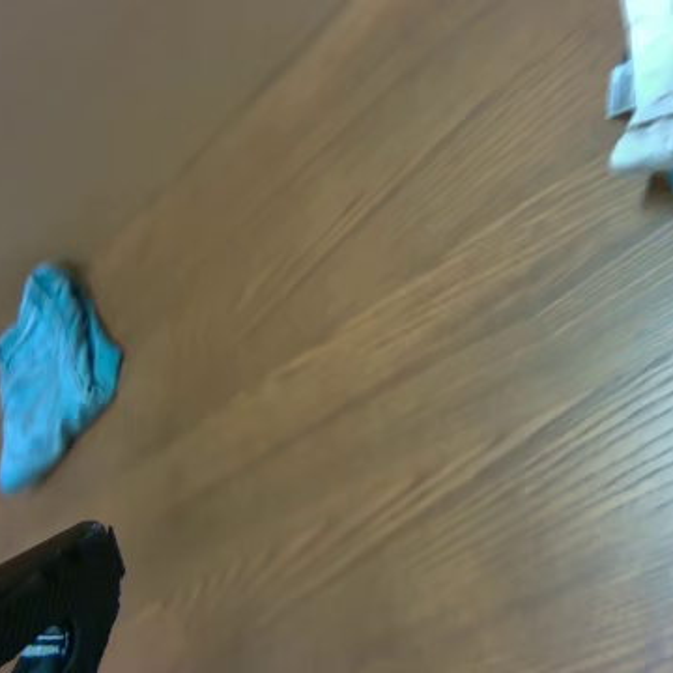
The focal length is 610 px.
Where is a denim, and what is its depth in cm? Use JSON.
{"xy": [58, 357], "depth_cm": 84.1}
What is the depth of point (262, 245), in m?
0.692
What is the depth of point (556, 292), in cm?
45.7
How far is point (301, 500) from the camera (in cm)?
56.5
